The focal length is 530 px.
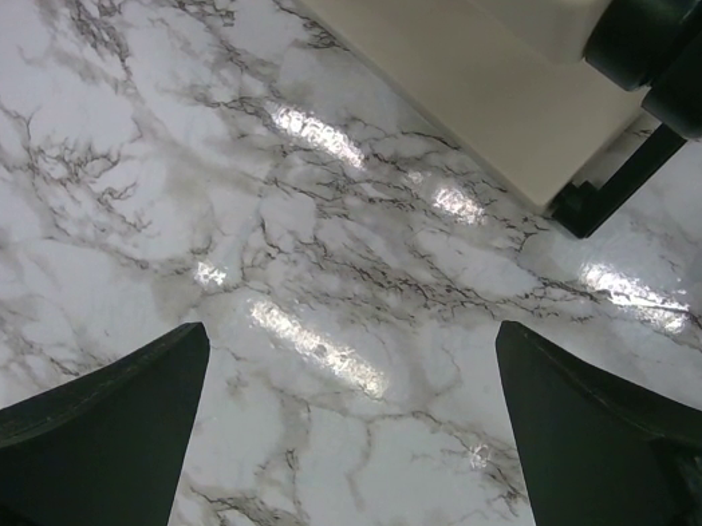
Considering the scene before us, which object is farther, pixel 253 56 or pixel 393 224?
pixel 253 56

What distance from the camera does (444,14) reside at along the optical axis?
292mm

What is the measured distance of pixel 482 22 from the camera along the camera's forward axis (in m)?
0.285

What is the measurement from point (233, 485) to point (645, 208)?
0.307 m

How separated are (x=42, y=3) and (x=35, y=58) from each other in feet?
0.144

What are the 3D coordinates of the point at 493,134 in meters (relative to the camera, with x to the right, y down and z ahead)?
(0.077, -0.069, 0.279)

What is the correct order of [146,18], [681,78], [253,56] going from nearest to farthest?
[681,78] < [253,56] < [146,18]

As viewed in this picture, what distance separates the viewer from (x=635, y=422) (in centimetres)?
7.5

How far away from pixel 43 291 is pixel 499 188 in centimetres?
34.7

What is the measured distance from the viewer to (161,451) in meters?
0.118

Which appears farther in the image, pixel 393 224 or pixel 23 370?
pixel 23 370

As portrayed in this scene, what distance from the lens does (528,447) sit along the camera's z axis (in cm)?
12.0

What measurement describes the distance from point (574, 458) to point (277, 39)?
33.4 centimetres

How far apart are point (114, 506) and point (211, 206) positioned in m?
0.288

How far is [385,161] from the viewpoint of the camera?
328mm

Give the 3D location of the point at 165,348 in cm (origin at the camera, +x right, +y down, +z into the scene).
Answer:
(-4.2, 2.0, 12.1)

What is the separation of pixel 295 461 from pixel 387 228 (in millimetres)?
161

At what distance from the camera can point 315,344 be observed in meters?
0.338

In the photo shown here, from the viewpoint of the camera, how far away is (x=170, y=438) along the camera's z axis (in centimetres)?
12.3

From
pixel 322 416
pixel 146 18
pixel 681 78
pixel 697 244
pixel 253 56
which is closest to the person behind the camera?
pixel 681 78

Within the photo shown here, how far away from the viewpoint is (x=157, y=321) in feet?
1.238

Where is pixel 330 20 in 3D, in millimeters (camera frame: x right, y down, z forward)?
(-12, -145, 314)
